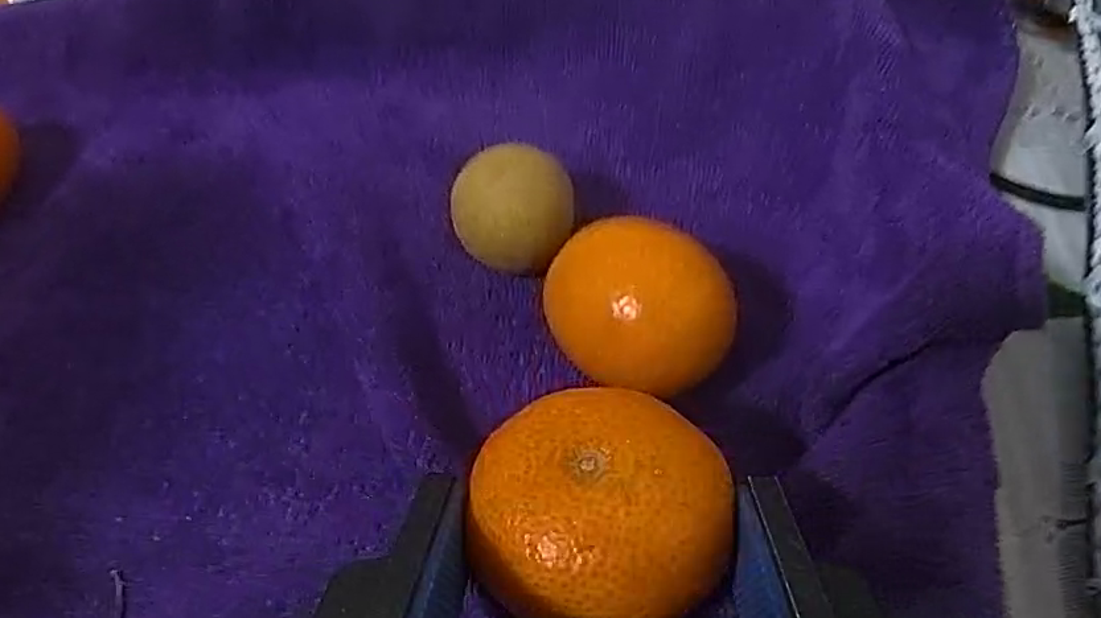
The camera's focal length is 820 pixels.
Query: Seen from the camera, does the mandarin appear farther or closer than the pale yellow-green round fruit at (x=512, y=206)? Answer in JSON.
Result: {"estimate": "closer"}
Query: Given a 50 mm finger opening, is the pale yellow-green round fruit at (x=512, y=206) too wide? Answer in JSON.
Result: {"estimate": false}
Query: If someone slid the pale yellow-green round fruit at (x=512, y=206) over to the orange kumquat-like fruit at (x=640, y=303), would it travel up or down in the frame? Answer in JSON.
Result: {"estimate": "down"}
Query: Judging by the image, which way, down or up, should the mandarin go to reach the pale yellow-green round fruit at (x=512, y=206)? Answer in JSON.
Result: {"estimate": "up"}
